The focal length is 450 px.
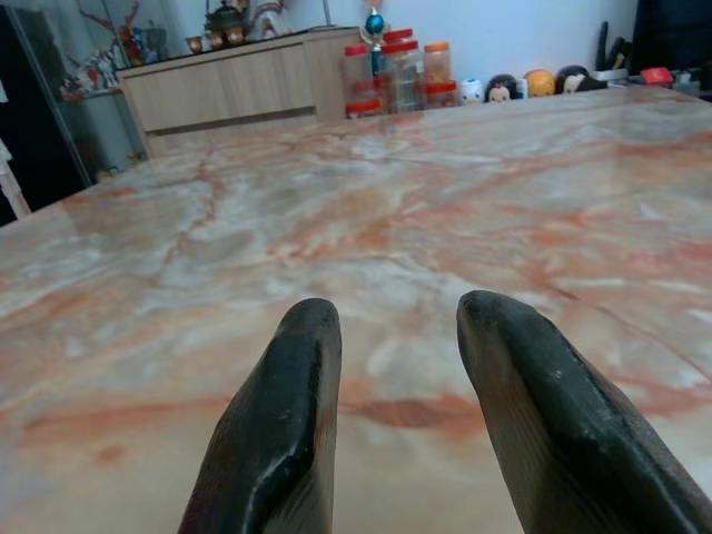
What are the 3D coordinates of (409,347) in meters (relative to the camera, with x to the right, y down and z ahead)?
(0.028, 0.046, 0.232)

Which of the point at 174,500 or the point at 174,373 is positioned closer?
the point at 174,500

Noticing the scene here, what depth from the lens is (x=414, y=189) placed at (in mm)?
453

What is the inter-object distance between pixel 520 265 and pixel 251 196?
1.096 feet

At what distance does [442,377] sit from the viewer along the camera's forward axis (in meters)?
0.209

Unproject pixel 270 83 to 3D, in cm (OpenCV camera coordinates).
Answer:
(-22.2, -46.2, 119.4)

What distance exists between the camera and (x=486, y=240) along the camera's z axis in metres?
0.327

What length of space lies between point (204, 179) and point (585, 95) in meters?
0.628

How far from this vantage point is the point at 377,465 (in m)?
0.172

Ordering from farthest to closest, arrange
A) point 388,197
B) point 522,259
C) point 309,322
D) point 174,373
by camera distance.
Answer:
point 388,197
point 522,259
point 174,373
point 309,322

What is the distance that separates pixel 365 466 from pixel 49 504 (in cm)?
12.8

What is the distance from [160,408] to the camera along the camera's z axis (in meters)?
0.220

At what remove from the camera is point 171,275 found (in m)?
0.359

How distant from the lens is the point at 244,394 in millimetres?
68

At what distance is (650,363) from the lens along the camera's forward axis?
197mm

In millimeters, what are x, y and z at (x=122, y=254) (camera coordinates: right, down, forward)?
(-217, -4, 422)

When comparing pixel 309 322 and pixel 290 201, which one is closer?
pixel 309 322

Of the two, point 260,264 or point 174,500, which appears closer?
point 174,500

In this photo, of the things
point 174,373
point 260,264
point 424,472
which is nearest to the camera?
point 424,472

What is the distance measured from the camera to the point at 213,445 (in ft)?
0.206

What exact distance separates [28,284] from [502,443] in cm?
44.3

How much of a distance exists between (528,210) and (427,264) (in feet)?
0.373

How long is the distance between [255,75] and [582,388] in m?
1.274
